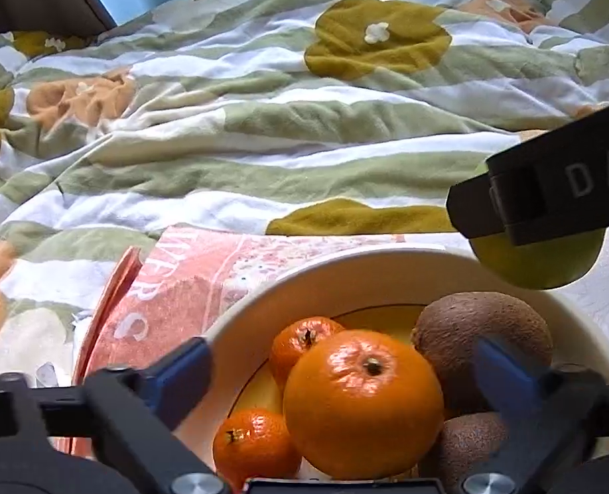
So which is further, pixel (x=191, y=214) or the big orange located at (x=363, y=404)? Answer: It's pixel (x=191, y=214).
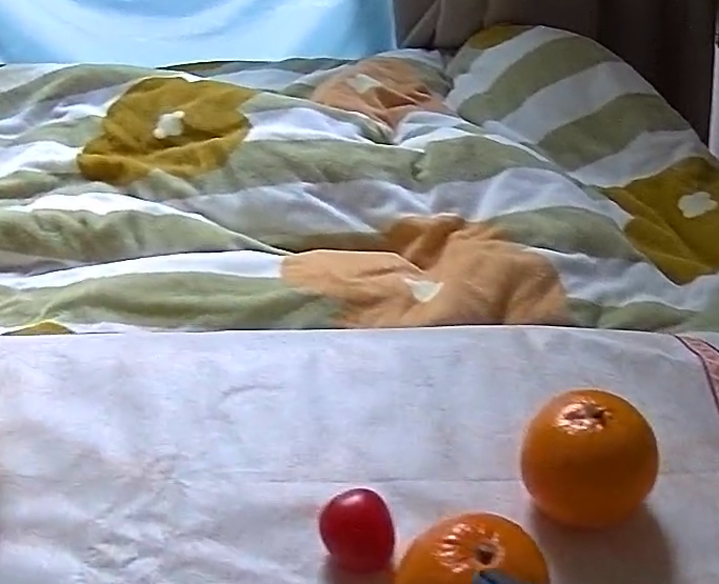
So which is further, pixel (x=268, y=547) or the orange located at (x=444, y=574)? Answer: It's pixel (x=268, y=547).
